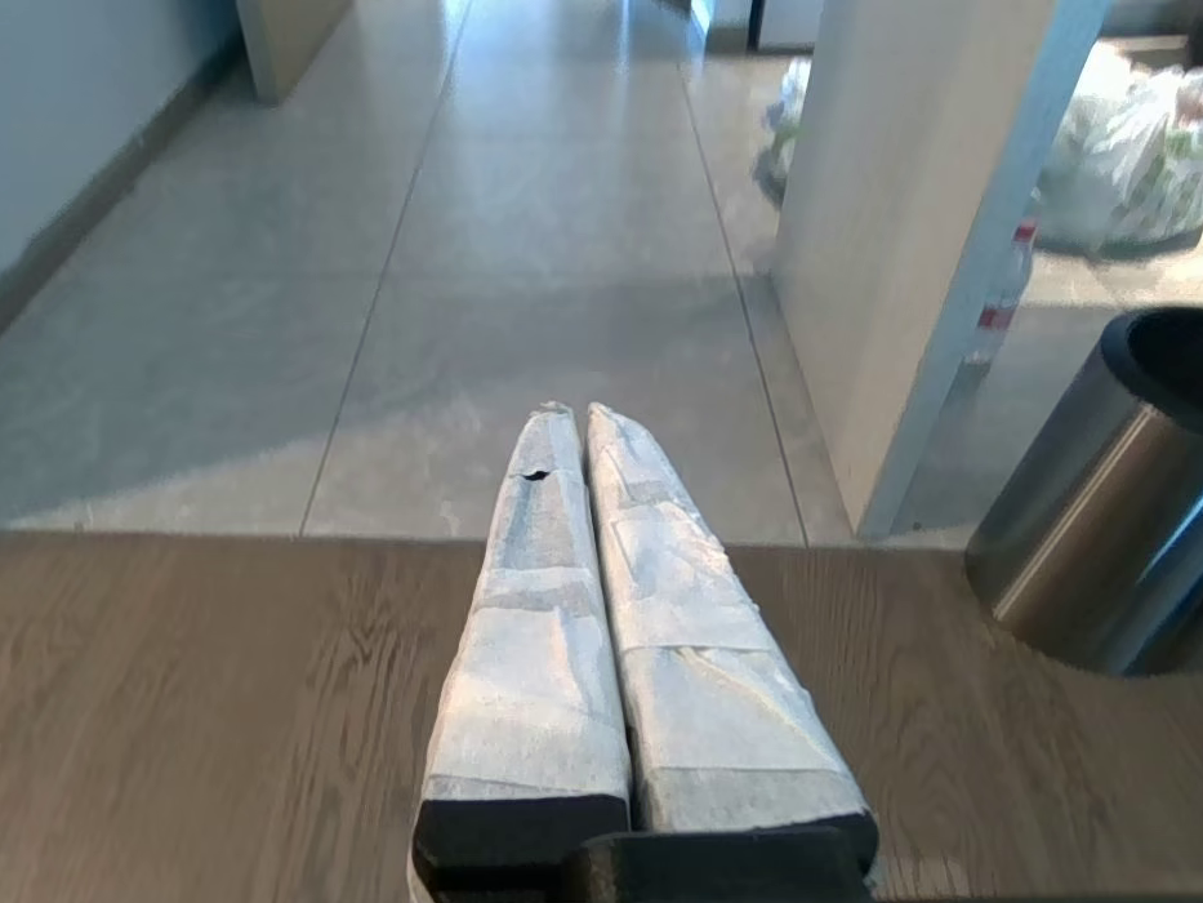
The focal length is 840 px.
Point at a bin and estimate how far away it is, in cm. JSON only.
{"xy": [1167, 488], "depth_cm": 71.5}
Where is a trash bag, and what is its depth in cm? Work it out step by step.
Location: (1150, 152)
Endpoints: (1133, 244), (1157, 73)
Span in the image = √((1157 − 1133)² + (244 − 73)²) = 173 px
Real span ≈ 27.5 cm
Distance = focal length × real span / span in the image = 840 × 27.5 / 173 = 133.5 cm
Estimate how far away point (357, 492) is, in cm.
109.3
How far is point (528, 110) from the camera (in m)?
2.06
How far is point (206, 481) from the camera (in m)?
1.11
